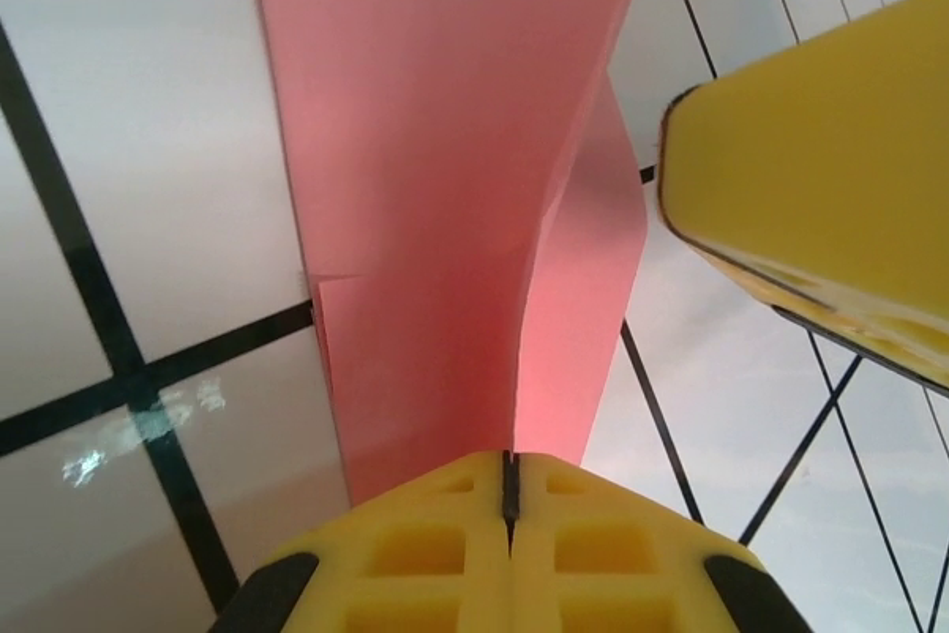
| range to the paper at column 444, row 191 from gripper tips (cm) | 6 |
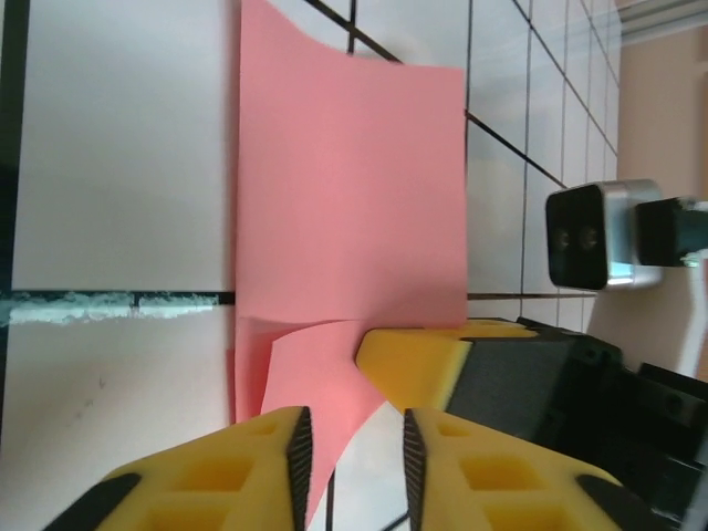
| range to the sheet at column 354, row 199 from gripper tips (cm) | 9 |
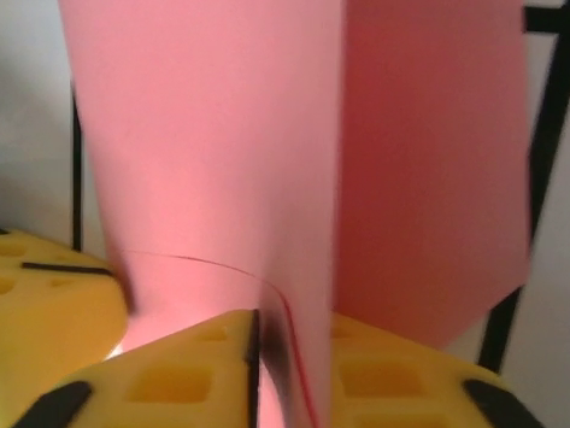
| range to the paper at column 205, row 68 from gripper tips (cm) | 5 |
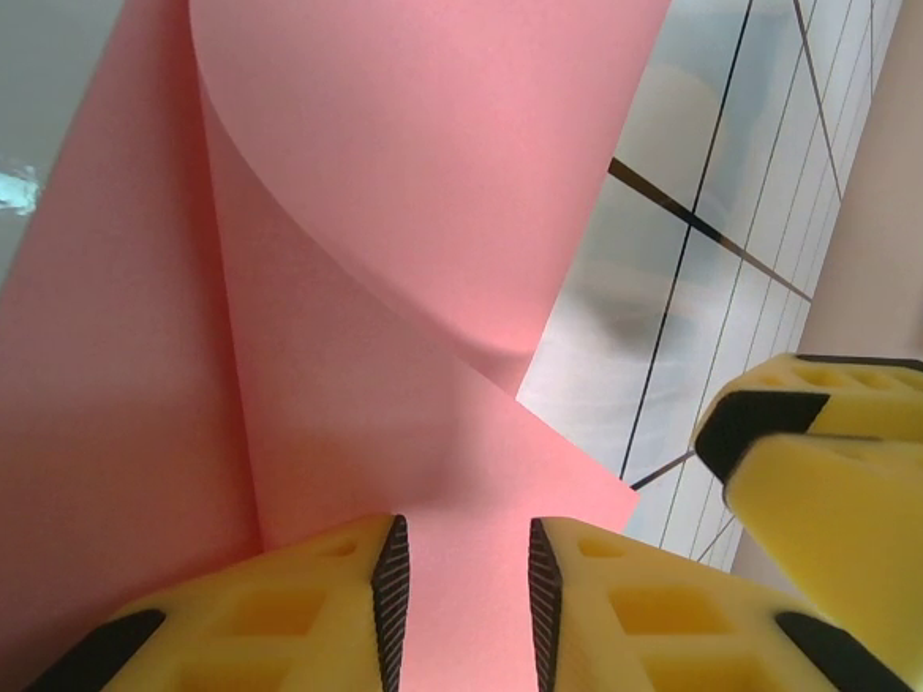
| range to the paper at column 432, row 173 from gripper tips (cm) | 6 |
